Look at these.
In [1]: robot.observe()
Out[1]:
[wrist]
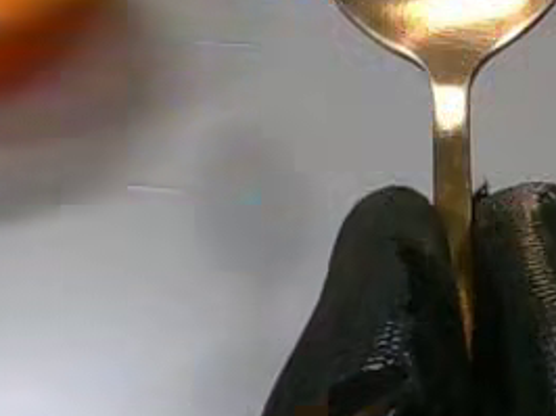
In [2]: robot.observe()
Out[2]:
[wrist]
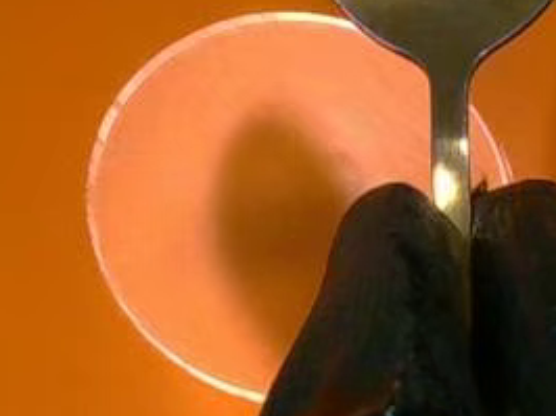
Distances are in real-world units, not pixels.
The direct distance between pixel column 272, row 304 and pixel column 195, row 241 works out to 0.02 meters.
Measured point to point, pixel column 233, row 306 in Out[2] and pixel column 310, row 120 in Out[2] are 0.04 meters apart.
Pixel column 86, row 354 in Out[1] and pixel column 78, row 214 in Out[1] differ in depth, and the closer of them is pixel column 86, row 354 in Out[1].
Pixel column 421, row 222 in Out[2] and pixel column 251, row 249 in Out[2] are 0.09 meters apart.
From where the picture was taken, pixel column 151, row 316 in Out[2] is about 0.17 meters away.
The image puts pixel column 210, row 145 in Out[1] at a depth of 0.32 meters.
